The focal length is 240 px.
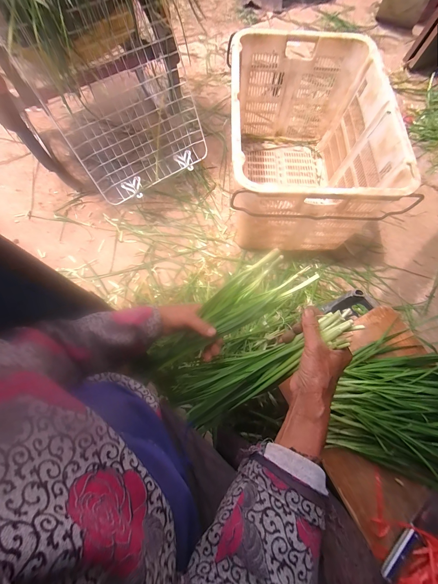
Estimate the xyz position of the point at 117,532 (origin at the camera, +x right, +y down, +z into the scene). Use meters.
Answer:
(-0.077, 0.183, 0.185)

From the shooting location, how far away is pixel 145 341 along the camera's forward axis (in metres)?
0.443

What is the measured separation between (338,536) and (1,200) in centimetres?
146.3

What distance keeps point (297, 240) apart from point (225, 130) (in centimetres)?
73.9

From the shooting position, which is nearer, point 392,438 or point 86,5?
point 392,438

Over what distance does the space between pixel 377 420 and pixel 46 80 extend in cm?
123.2

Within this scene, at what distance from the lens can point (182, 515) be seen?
277mm

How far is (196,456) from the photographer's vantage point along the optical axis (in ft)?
1.141

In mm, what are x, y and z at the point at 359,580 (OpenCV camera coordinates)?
(168, 344, 290)

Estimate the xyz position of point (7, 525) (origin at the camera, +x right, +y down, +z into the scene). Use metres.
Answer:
(-0.123, 0.137, 0.142)

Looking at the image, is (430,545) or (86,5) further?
(86,5)

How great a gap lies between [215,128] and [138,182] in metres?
0.584

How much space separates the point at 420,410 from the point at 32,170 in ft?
5.064

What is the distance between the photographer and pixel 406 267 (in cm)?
99.7

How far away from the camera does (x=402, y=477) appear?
0.487 metres

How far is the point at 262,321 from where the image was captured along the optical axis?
76.7cm

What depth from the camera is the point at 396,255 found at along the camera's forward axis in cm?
100.6

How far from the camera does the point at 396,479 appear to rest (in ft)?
1.604

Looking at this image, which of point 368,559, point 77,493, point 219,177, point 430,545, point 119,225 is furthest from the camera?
point 219,177

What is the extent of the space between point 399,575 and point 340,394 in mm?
321

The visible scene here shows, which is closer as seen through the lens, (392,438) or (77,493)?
(77,493)

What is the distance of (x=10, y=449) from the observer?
0.171 meters

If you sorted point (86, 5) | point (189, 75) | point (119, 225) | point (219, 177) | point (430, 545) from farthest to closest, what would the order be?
1. point (189, 75)
2. point (219, 177)
3. point (119, 225)
4. point (86, 5)
5. point (430, 545)
